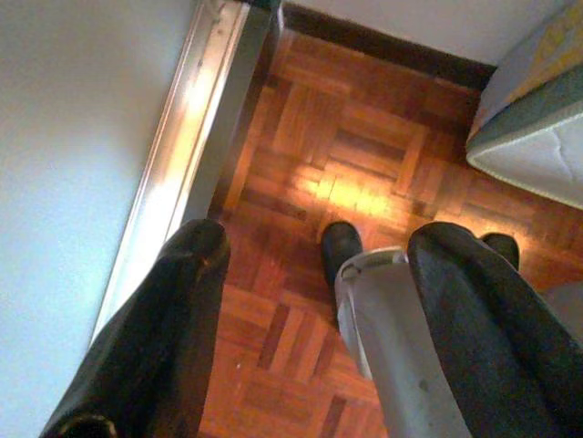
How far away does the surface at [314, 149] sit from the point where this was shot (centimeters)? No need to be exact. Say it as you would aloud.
sixty-four centimetres
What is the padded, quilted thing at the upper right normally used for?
Sleeping or lying on
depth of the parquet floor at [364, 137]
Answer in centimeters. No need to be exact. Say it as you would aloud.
sixty-four centimetres
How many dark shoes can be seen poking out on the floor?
Two
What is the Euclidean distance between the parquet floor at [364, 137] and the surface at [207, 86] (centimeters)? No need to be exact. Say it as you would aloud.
twenty-seven centimetres
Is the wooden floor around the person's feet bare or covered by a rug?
The wooden floor is bare.
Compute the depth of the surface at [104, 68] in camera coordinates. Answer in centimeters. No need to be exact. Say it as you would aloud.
thirty-six centimetres
